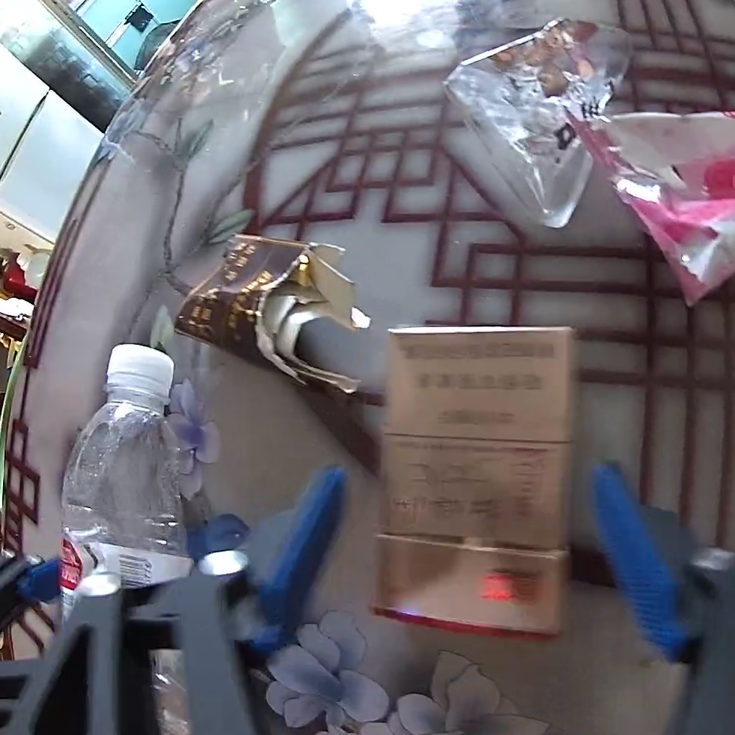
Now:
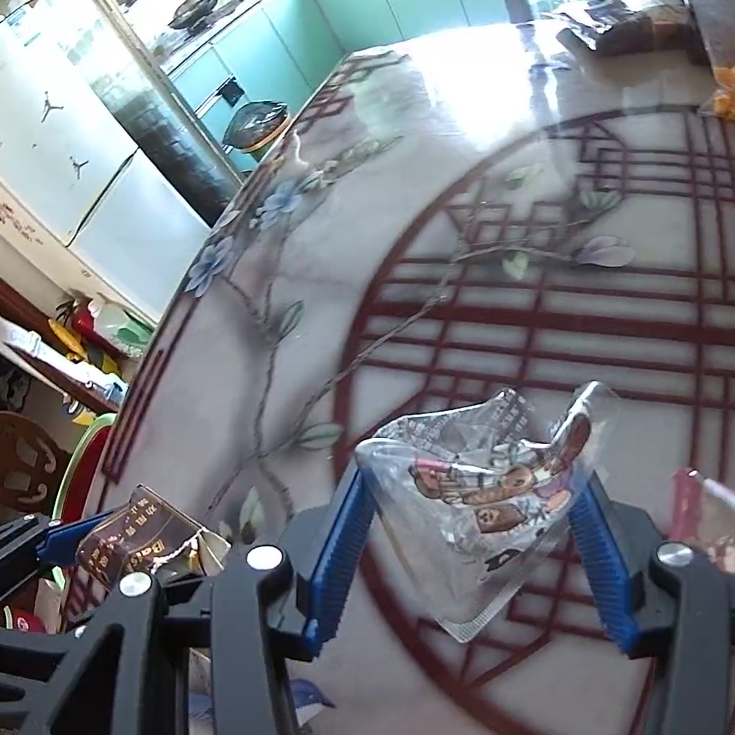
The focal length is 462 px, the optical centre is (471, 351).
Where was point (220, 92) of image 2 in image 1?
[129, 20]
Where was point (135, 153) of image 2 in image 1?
[47, 95]
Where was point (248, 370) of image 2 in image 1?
[158, 197]
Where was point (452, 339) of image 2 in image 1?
[367, 105]
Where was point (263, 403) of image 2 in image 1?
[173, 219]
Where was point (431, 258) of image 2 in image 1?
[343, 50]
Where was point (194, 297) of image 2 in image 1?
[107, 161]
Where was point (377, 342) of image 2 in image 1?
[289, 127]
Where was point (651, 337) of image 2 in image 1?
hidden
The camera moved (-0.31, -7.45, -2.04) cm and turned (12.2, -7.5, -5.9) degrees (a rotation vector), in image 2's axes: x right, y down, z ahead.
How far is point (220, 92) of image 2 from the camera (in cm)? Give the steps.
Match in image 1: (129, 20)
Lens distortion: too large to triangulate
Depth by eye: about 161.4 cm
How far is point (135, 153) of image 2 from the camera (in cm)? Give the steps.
Match in image 1: (47, 95)
Lens distortion: too large to triangulate
Depth by eye: about 127.1 cm
